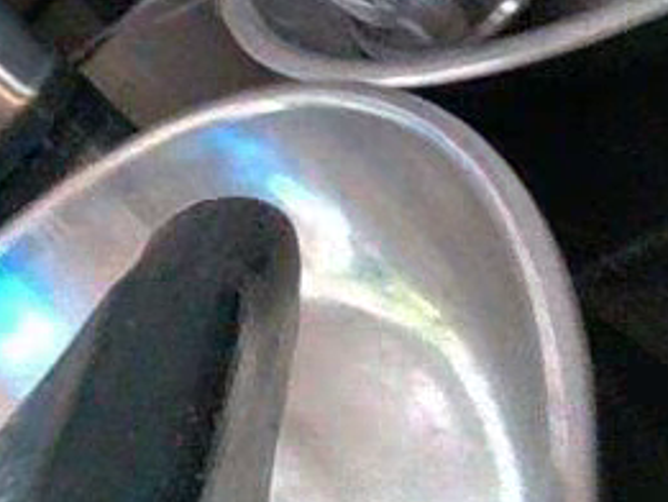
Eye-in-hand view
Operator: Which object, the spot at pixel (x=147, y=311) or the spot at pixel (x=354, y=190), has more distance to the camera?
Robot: My answer is the spot at pixel (x=354, y=190).
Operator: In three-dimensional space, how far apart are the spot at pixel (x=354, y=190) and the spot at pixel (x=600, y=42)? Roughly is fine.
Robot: Roughly 5 cm in a straight line.
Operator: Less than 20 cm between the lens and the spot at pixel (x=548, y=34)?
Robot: Yes.
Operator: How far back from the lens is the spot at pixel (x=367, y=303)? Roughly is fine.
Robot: Somewhere near 17 cm.
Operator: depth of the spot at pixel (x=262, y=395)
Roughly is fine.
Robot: 8 cm from the camera.
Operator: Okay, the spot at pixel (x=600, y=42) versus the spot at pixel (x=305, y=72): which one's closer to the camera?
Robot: Pretty sure it's the spot at pixel (x=600, y=42).
